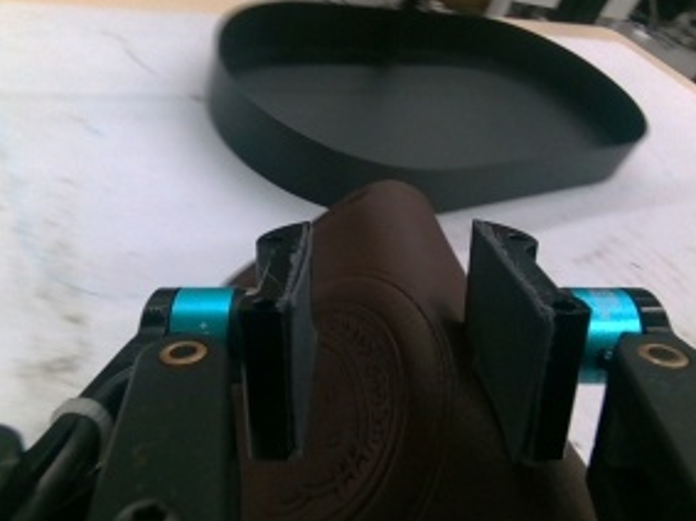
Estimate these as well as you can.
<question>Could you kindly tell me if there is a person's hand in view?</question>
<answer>No, there is no person's hand visible in the photo.</answer>
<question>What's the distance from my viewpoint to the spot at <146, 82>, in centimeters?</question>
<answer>26.2 centimetres</answer>
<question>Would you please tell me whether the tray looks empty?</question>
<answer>Yes, it looks empty.</answer>
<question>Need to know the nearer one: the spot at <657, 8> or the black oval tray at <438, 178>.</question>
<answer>the black oval tray at <438, 178></answer>
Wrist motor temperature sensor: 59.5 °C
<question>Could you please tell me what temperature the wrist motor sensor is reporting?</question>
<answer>The wrist motor temperature sensor reads 59.5 °C.</answer>
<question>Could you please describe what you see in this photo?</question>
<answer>A gripper with two black jaws and shiny blue fittings is positioned around a dark brown, leather-like object with an embossed round design. Behind it, a dark, shallow tray with a curved rim sits on a white, slightly marked surface. Some blurry clutter is visible beyond the edge of the table.</answer>
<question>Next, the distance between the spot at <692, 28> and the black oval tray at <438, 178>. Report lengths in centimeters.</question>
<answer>424.9 centimetres</answer>
